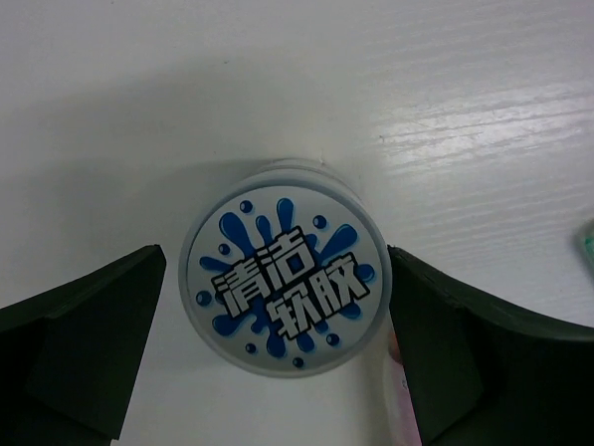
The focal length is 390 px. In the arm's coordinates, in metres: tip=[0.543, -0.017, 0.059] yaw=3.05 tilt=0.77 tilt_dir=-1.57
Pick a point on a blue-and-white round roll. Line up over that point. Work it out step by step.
Blue-and-white round roll: pixel (286, 267)
Spot straight below the gripper: (269, 256)
Offset right in the picture ≈ 0.009 m
Offset up in the picture ≈ 0.004 m
Picture right, in the arm's axes = (cos(yaw), sin(yaw)) = (cos(3.05), sin(3.05)) = (-0.996, 0.091)
Picture up, in the arm's axes = (-sin(yaw), cos(yaw)) = (-0.091, -0.996)
Move = offset right × picture right + offset up × picture up = 0.009 × (-0.996, 0.091) + 0.004 × (-0.091, -0.996) = (-0.009, -0.003) m
Goal = tip + move = (0.543, -0.017) + (-0.009, -0.003) = (0.534, -0.020) m
Distance to move = √((-0.009)² + (-0.003)²) = 0.009 m
Lined up already (within 0.02 m)? 0.009 < 0.02, so yes
